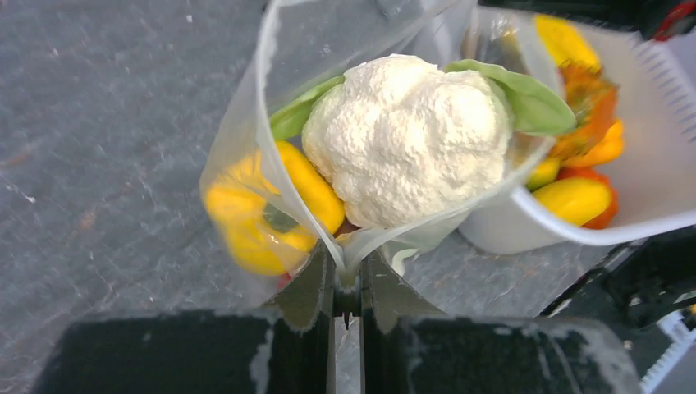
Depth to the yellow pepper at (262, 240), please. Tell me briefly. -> Maybe 19.1 cm.
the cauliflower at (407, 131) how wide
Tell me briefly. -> Approximately 9.8 cm.
